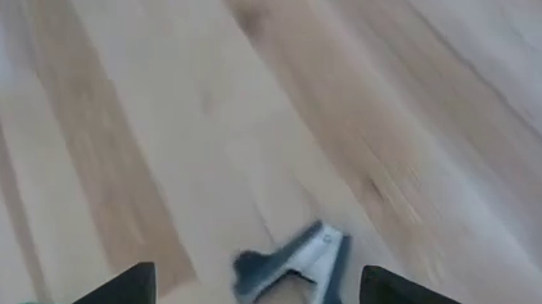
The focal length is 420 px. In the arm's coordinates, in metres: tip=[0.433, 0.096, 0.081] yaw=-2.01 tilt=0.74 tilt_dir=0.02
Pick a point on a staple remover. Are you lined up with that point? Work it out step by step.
Staple remover: pixel (325, 254)
Spot straight below the gripper: (310, 300)
Error right in the picture ≈ 0.006 m
Error up in the picture ≈ 0.020 m
Picture right, in the arm's axes = (cos(yaw), sin(yaw)) = (cos(-2.01), sin(-2.01)) = (-0.425, -0.905)
Picture up, in the arm's axes = (-sin(yaw), cos(yaw)) = (0.905, -0.425)
Move = error right * picture right + error up * picture up = 0.006 * (-0.425, -0.905) + 0.020 * (0.905, -0.425) = (0.016, -0.014) m
New position = tip + move = (0.433, 0.096) + (0.016, -0.014) = (0.449, 0.082) m
Distance to move = sqrt(0.016^2 + (-0.014)^2) = 0.021 m
Lined up (within 0.02 m)? 0.021 >= 0.02, so no
